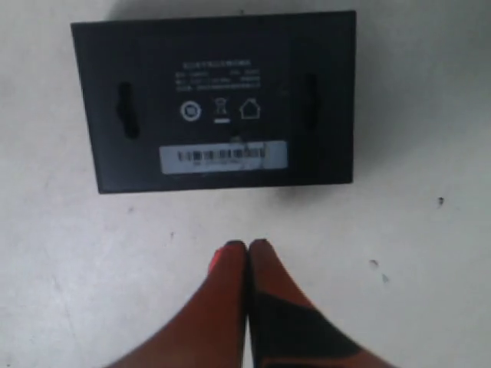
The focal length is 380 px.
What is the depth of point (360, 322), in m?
0.160
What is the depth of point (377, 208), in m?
0.147
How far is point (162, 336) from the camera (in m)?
0.068
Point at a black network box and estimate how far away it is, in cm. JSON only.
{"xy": [234, 101], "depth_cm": 11.0}
